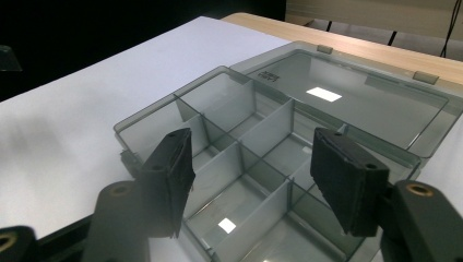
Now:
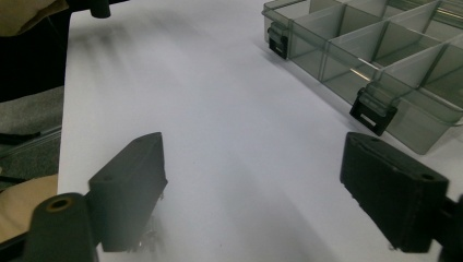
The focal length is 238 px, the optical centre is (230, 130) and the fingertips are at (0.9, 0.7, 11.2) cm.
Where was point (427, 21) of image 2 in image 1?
[290, 118]
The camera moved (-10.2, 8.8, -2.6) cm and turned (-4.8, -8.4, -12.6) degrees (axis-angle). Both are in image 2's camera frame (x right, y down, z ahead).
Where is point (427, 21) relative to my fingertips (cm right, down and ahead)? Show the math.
Match in image 1: (290, 118)
Lens distortion: small
Corrected for the turn = (290, 118) rotated by (4.8, 8.4, 12.6) degrees = (333, 115)
Parallax in x = 333 − 427 = -94 px
Pixels from centre = 333 − 230 = 103 px
Depth = (focal length × move right − pixels from centre × move ahead) / parallax = (238 × (-10.2) − 103 × (-2.6)) / (-94) = (-2427.6 − (-267.8)) / (-94) = -2159.8 / (-94) = 23.0 cm
Right of the camera ≈ 19.2 cm
Down from the camera ≈ -10.6 cm
From the fingertips = (right, down, depth) − fingertips = (19.2, -10.6, 23.0) − (0.9, 0.7, 11.2) = (18.3, -11.3, 11.8) cm
Between the fingers? no
